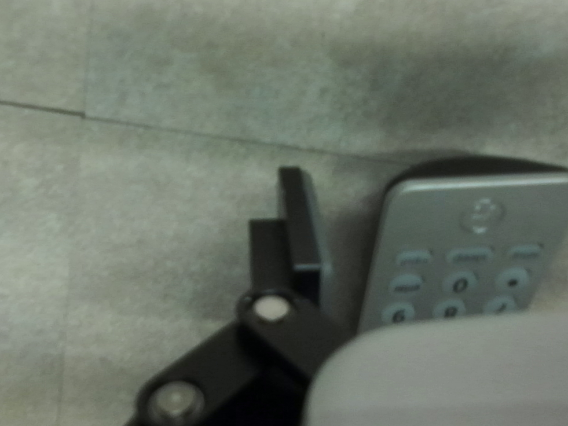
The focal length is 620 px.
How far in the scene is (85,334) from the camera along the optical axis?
21.1 centimetres

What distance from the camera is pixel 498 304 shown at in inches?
7.17

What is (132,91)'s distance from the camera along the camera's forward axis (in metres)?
0.152

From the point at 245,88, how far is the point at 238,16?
0.064 feet

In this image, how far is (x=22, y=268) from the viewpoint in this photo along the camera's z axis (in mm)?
188

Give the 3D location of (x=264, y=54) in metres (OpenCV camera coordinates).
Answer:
(-0.005, -0.039, 0.150)

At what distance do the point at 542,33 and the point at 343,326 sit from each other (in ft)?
0.377

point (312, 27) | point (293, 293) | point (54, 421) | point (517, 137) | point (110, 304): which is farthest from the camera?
point (54, 421)

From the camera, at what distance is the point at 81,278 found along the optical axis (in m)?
0.193

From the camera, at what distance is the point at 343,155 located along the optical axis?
0.173 m

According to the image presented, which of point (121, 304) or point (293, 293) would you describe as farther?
point (121, 304)

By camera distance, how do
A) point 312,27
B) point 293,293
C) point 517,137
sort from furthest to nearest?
1. point 517,137
2. point 312,27
3. point 293,293

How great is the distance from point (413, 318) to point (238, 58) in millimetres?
89

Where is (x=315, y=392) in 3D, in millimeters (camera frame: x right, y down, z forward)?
(4, 22, 79)

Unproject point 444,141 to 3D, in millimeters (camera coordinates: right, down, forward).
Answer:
(44, -20, 174)

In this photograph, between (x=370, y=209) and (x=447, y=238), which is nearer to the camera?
(x=447, y=238)

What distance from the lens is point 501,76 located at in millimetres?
163

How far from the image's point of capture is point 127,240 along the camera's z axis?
0.185m

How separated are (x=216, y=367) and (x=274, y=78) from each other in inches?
3.11

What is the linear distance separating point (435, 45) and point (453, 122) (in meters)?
0.025

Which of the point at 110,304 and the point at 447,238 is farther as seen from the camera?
the point at 110,304

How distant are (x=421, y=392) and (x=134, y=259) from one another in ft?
0.430

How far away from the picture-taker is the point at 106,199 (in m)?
0.174
